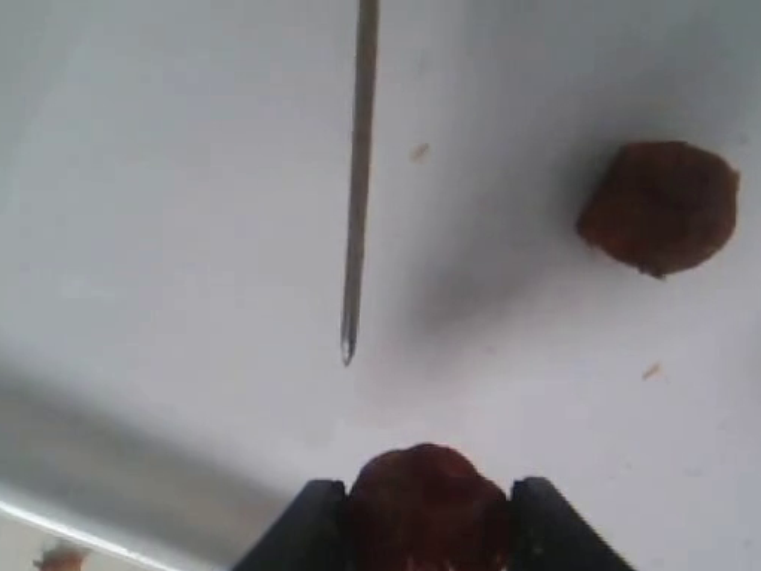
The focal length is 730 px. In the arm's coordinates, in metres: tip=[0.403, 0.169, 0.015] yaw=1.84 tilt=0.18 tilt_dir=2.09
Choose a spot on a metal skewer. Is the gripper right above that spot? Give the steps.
Metal skewer: pixel (367, 33)
Going straight down, the gripper lands at: (432, 535)
Gap right in the picture ≈ -0.008 m
Gap up in the picture ≈ 0.078 m
Picture right, in the arm's axes = (cos(yaw), sin(yaw)) = (cos(1.84), sin(1.84)) = (-0.266, 0.964)
Picture up, in the arm's axes = (-sin(yaw), cos(yaw)) = (-0.964, -0.266)
Move = gap right * picture right + gap up * picture up = -0.008 * (-0.266, 0.964) + 0.078 * (-0.964, -0.266) = (-0.073, -0.028) m
Target = tip + move = (0.403, 0.169) + (-0.073, -0.028) = (0.330, 0.141) m
Distance to move = sqrt((-0.073)^2 + (-0.028)^2) = 0.078 m
Lined up (within 0.02 m)? 0.078 >= 0.02, so no
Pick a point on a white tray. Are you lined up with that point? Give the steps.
White tray: pixel (151, 388)
Going straight down, the gripper lands at: (432, 535)
Gap right in the picture ≈ -0.047 m
Gap up in the picture ≈ 0.016 m
Picture right, in the arm's axes = (cos(yaw), sin(yaw)) = (cos(1.84), sin(1.84)) = (-0.266, 0.964)
Picture up, in the arm's axes = (-sin(yaw), cos(yaw)) = (-0.964, -0.266)
Move = gap right * picture right + gap up * picture up = -0.047 * (-0.266, 0.964) + 0.016 * (-0.964, -0.266) = (-0.003, -0.050) m
Target = tip + move = (0.403, 0.169) + (-0.003, -0.050) = (0.400, 0.119) m
Distance to move = sqrt((-0.003)^2 + (-0.050)^2) = 0.050 m
Lined up (within 0.02 m)? 0.050 >= 0.02, so no
